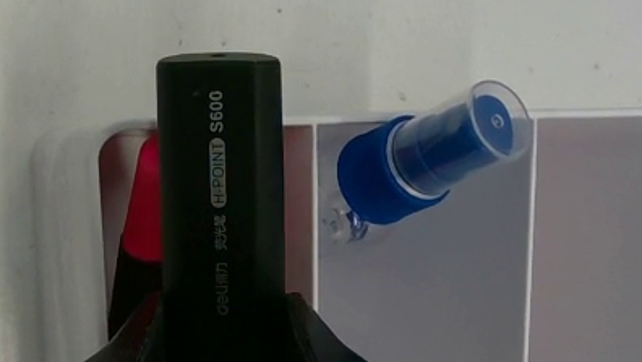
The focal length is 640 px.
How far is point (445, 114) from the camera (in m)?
0.132
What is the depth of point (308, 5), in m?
0.252
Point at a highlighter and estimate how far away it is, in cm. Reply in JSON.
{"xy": [218, 99], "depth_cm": 12.0}
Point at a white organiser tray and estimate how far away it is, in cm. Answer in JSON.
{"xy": [550, 294], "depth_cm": 20.1}
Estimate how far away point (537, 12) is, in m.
0.319
